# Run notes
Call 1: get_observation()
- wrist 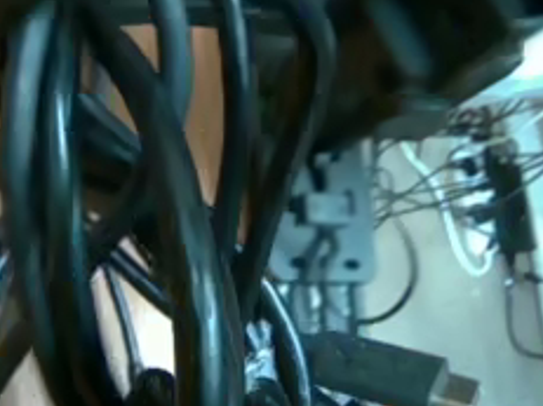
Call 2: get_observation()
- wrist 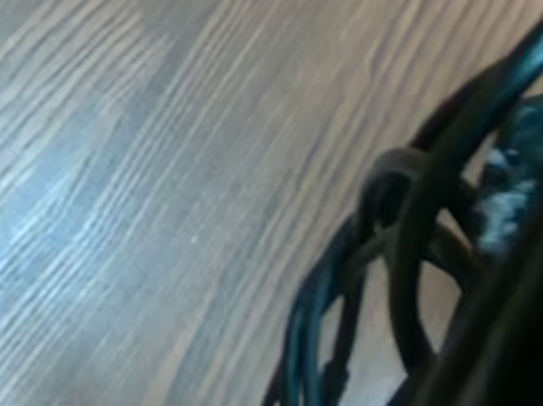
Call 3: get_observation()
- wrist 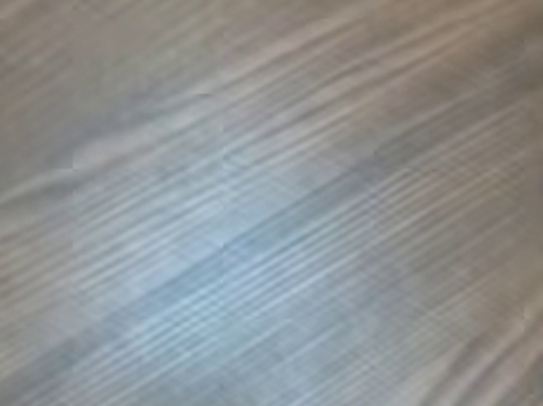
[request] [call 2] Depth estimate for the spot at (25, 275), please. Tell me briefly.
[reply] It's about 1.2 feet away.
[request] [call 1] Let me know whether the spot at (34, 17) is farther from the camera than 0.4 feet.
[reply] no
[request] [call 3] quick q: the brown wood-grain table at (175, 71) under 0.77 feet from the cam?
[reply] no
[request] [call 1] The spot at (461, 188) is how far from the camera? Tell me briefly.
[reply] The camera is 5.5 feet from the spot at (461, 188).
